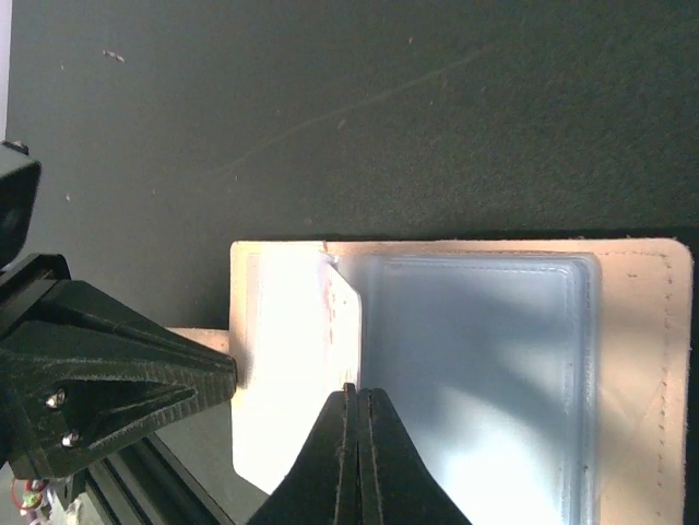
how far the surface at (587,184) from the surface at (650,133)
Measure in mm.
Approximately 16 millimeters.

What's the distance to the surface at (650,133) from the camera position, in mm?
92 millimeters from the camera.

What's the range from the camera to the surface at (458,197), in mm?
I'd say 123 millimeters.

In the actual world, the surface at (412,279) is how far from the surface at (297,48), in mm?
They're about 107 millimeters apart.

